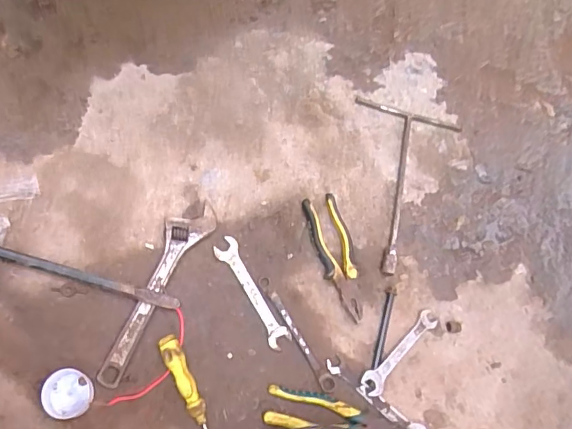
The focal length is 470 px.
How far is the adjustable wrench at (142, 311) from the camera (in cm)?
69.0
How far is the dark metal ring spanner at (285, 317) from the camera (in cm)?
67.8
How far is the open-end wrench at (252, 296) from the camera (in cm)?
69.9
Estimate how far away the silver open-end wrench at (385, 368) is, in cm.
67.3
